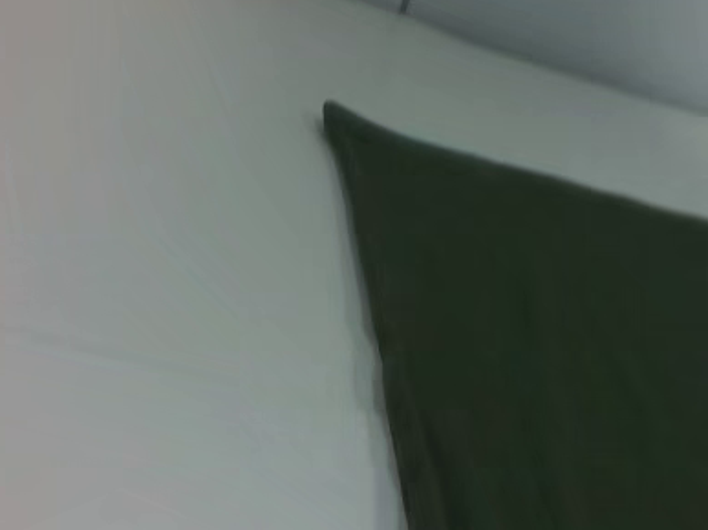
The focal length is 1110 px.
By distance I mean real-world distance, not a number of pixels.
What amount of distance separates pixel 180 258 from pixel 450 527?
0.156 meters

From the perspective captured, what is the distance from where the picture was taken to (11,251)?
385 millimetres

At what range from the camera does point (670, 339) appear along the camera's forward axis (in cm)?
50.5

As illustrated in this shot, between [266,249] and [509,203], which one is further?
[509,203]

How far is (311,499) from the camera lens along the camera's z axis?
318mm

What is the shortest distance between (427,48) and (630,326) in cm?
38.8

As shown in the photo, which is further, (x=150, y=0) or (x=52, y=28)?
(x=150, y=0)

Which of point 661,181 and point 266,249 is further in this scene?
point 661,181

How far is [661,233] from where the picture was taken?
24.78 inches

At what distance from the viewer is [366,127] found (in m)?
0.608

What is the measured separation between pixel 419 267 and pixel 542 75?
43.1 centimetres

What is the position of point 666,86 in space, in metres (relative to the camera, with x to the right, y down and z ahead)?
(0.257, -0.146, 0.933)

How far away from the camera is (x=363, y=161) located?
22.48 inches

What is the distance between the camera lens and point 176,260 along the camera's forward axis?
41.8cm

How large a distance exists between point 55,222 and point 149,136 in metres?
0.112

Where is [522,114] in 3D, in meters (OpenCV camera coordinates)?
(0.113, -0.101, 0.758)

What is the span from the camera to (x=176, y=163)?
1.633 ft

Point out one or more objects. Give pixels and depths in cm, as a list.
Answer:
- shirt (686, 434): 42.8 cm
